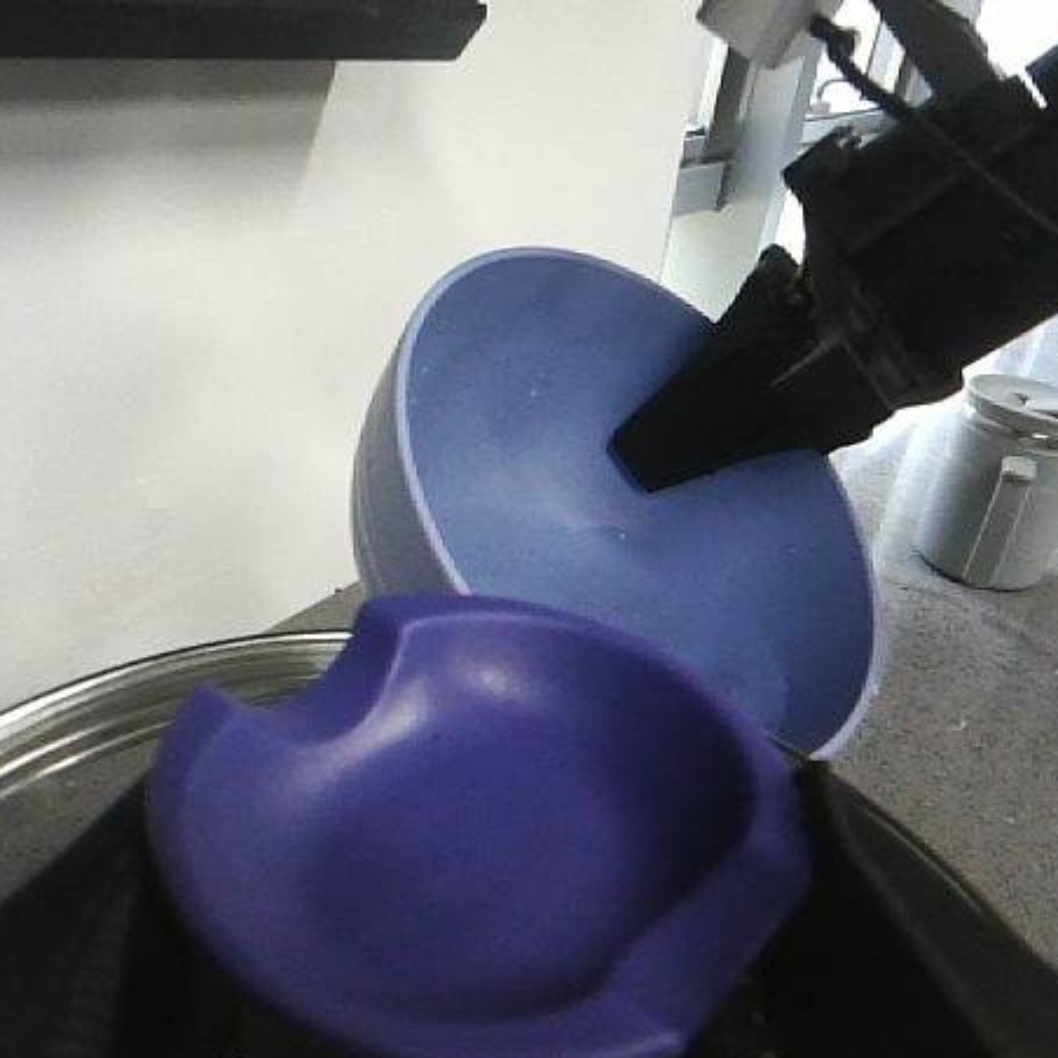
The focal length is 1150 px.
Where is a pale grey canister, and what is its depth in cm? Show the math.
Location: (1017, 445)
Opposite edges: (966, 580), (1039, 383)
Size in the image = sqrt((1039 - 966)^2 + (580 - 383)^2) = 210 px
True size: about 13.9 cm
Distance = focal length * true size / size in the image = 1150 * 13.9 / 210 = 76.1 cm
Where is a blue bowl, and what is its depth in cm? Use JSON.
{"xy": [490, 490], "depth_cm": 32.5}
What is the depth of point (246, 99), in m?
0.469
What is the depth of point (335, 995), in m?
0.086
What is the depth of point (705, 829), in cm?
10.8
